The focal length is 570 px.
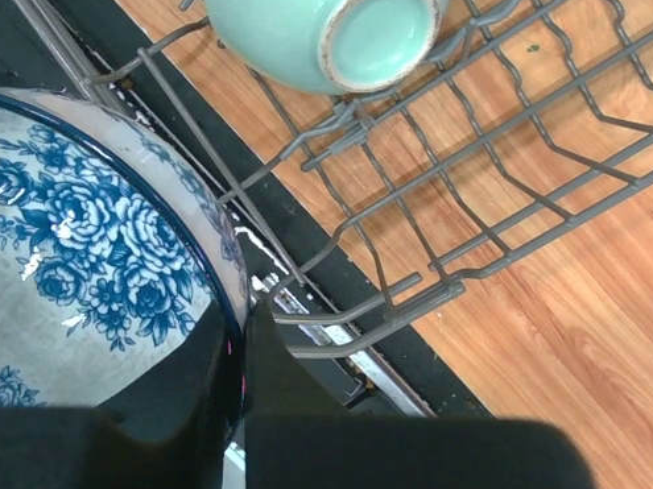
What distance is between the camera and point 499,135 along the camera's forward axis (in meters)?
0.337

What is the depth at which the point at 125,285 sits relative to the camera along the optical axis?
0.179 m

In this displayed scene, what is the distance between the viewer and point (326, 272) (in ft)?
1.214

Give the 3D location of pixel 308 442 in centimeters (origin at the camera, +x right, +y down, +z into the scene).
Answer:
(-0.1, 1.1, 3.3)

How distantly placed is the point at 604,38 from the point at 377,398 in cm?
25.3

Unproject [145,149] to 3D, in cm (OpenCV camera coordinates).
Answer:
(-4.0, -2.1, 12.2)

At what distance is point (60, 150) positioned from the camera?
5.93 inches

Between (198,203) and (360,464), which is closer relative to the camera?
(360,464)

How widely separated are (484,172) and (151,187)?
0.869ft

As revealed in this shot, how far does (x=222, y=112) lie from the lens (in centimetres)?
32.9

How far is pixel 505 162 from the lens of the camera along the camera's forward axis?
343mm

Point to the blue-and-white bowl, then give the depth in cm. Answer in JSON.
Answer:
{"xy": [66, 239], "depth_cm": 17.4}

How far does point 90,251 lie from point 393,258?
0.219 meters

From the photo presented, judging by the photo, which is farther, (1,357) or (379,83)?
(379,83)

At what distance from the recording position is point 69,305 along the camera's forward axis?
182 millimetres

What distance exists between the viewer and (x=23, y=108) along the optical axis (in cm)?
11.4

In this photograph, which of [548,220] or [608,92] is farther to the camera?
[548,220]

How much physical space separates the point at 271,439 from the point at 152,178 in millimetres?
94
